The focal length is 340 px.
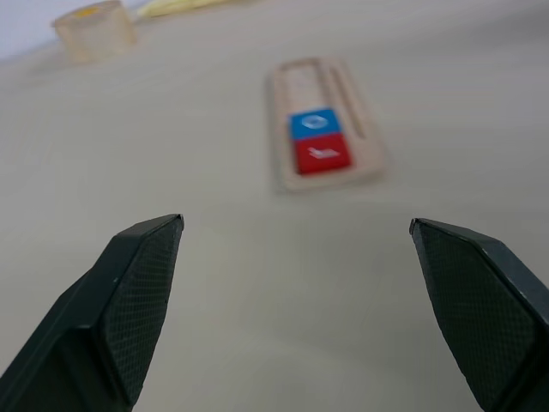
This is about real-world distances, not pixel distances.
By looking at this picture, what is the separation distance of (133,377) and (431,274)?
0.077 meters

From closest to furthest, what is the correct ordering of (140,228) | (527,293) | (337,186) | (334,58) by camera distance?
1. (527,293)
2. (140,228)
3. (337,186)
4. (334,58)

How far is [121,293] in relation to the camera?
0.063 metres

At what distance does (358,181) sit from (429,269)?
111 mm

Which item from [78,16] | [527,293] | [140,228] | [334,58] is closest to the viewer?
[527,293]

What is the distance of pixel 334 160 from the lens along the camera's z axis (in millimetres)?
209

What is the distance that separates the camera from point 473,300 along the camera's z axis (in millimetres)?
72

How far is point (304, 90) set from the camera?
29.2 centimetres

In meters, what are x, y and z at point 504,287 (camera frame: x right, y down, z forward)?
(0.044, 0.015, 0.063)

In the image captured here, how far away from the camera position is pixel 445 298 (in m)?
0.084

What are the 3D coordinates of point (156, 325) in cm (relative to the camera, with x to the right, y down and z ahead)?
(-2.8, 2.8, 8.0)

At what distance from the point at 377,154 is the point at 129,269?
0.591 ft

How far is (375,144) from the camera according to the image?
22.0 centimetres

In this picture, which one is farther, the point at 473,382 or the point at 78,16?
the point at 78,16

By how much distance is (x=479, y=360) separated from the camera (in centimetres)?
7.0

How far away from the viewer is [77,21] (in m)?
0.487

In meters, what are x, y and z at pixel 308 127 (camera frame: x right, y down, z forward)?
(0.025, -0.057, 0.237)

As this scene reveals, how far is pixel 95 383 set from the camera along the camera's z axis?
6.1 cm

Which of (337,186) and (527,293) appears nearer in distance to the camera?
(527,293)

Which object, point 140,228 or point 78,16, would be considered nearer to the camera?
point 140,228

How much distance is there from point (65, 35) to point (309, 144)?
48.1 centimetres

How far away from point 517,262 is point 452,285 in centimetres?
1.6
